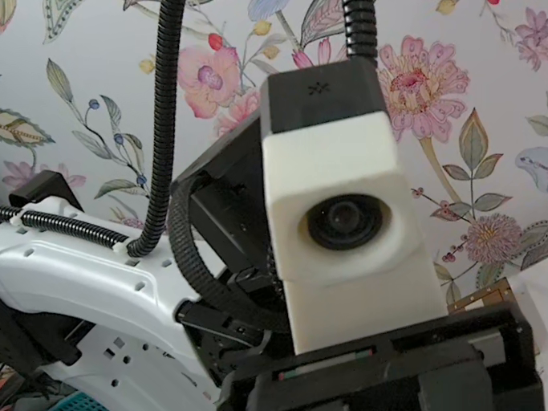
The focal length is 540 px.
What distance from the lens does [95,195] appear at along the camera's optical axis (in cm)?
83.8

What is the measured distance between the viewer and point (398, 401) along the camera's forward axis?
147mm

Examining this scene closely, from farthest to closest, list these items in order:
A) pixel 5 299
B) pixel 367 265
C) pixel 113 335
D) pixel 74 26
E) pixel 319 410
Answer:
pixel 74 26
pixel 113 335
pixel 5 299
pixel 319 410
pixel 367 265

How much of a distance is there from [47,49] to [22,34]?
0.03 m

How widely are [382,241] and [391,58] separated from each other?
628 millimetres

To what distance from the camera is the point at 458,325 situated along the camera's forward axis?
159mm

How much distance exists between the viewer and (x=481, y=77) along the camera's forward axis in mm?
697

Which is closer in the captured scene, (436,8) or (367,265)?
(367,265)

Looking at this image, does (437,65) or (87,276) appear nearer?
(87,276)

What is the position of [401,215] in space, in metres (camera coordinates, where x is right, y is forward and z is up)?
(0.028, 0.115, -0.002)

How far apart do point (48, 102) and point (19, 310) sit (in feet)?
1.43

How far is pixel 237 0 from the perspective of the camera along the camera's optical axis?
704 mm

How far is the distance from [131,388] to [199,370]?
0.539 feet

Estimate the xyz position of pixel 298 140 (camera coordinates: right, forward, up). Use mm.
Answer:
(6, 117, 13)

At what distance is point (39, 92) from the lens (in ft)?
2.58

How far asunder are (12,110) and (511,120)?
2.145ft

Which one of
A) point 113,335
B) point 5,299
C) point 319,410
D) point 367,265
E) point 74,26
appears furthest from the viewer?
point 74,26

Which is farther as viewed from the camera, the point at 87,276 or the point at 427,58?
the point at 427,58

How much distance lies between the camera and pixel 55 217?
1.365 ft

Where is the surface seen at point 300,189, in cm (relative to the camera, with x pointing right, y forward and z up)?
(0.6, 11.0, 0.3)

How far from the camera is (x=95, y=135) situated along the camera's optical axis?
2.632ft

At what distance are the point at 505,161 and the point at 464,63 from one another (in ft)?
0.51

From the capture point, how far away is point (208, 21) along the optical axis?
2.361 ft
